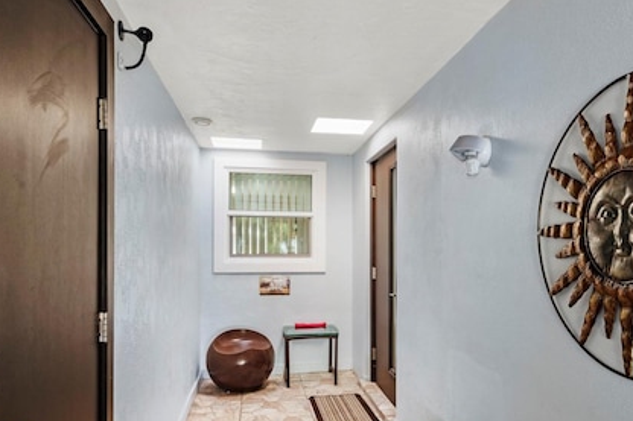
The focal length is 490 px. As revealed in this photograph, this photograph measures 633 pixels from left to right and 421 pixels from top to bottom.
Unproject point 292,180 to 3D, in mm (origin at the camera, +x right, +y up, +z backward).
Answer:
(-233, 314, -5346)

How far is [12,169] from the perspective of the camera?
1318 mm

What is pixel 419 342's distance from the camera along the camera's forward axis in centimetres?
300

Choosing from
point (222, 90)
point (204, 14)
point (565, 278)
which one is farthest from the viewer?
point (222, 90)

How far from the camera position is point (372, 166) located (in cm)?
461

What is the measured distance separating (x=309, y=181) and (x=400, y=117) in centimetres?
199

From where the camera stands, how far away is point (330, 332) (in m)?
4.84

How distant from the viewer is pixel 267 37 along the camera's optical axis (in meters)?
2.42

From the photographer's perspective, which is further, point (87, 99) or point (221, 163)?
point (221, 163)

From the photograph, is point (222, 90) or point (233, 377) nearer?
point (222, 90)

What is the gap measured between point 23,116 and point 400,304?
2.60 metres

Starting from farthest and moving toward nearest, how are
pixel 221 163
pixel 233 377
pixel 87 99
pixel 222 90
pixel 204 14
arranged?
pixel 221 163
pixel 233 377
pixel 222 90
pixel 204 14
pixel 87 99

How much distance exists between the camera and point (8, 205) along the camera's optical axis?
4.23 feet

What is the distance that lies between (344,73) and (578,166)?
1.67 meters

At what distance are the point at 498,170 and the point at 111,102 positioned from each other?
157 cm

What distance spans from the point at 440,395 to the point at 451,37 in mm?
1874

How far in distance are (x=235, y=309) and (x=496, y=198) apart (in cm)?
362

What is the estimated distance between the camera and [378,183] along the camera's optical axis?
442 cm

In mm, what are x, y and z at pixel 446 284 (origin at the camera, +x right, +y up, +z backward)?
(706, -404, -2557)

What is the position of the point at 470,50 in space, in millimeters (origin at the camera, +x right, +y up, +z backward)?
(747, 762, -2346)

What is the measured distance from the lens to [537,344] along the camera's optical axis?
1.67 metres

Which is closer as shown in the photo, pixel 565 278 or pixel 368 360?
pixel 565 278

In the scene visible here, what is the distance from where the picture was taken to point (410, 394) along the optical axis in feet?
10.3
